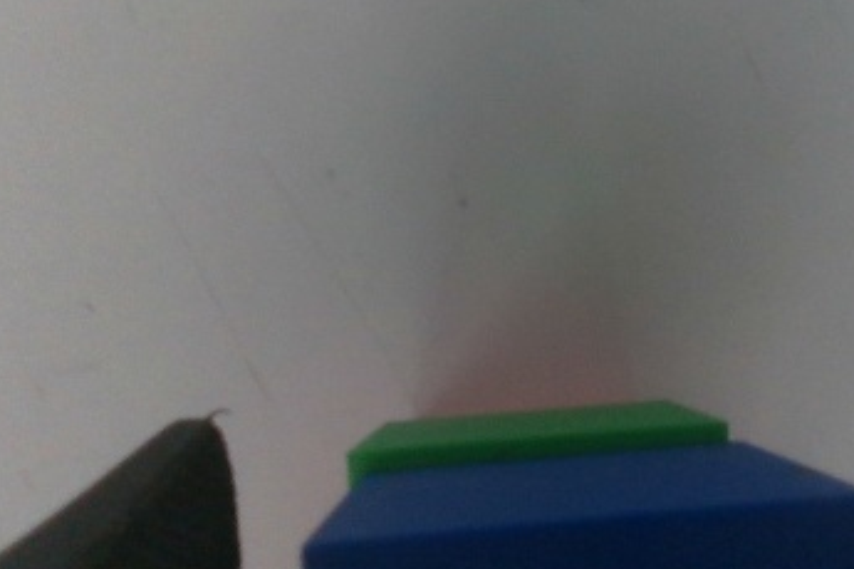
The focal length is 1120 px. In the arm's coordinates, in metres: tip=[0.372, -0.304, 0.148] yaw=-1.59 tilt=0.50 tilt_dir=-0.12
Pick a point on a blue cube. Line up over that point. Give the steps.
Blue cube: at (595, 552)
Where the gripper would land: (553, 412)
Error right in the picture ≈ 0.001 m
Error up in the picture ≈ -0.011 m
Picture right, in the arm's axes = (cos(yaw), sin(yaw)) = (cos(-1.59), sin(-1.59)) = (-0.019, -1.000)
Picture up, in the arm's axes = (-sin(yaw), cos(yaw)) = (1.000, -0.019)
Move = error right × picture right + error up × picture up = 0.001 × (-0.019, -1.000) + (-0.011) × (1.000, -0.019) = (-0.011, -0.001) m
New position = tip + move = (0.372, -0.304) + (-0.011, -0.001) = (0.361, -0.305) m
Distance to move = √((-0.011)² + (-0.001)²) = 0.011 m
Already lined up (within 0.02 m)? 0.011 < 0.02, so yes
